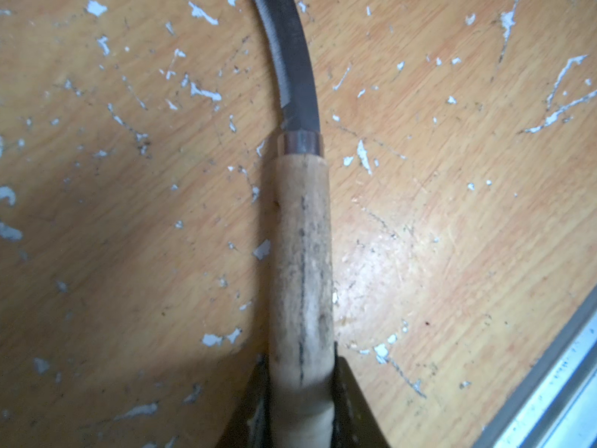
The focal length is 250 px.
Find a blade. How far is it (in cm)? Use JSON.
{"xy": [294, 62], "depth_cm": 9.5}
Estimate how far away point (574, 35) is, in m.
0.126
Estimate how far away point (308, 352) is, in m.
0.079
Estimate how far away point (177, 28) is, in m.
0.096
